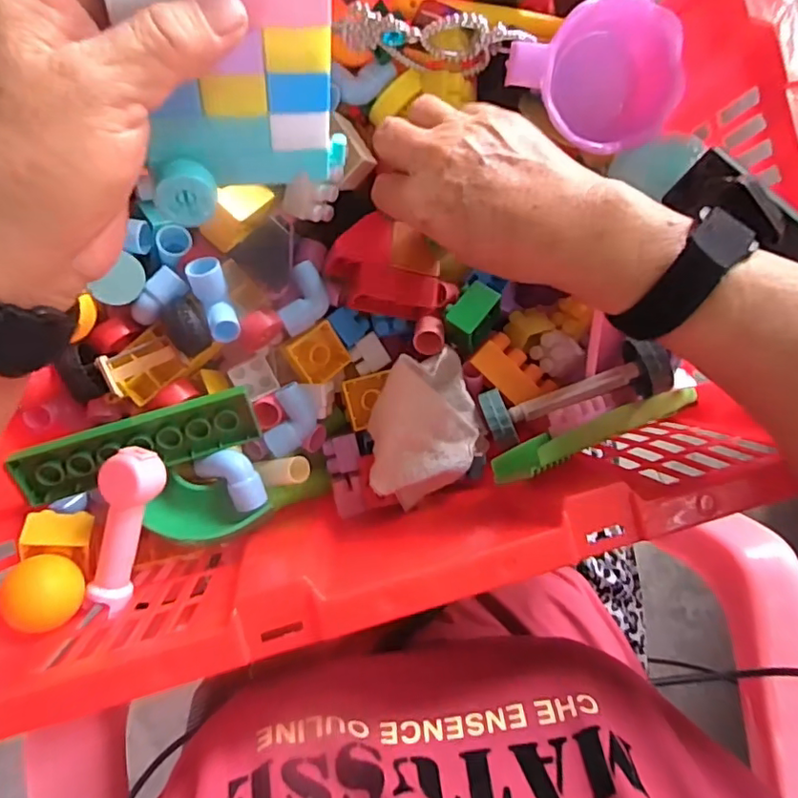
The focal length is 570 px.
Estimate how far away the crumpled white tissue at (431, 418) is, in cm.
33.9
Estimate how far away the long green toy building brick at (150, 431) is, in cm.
31.4
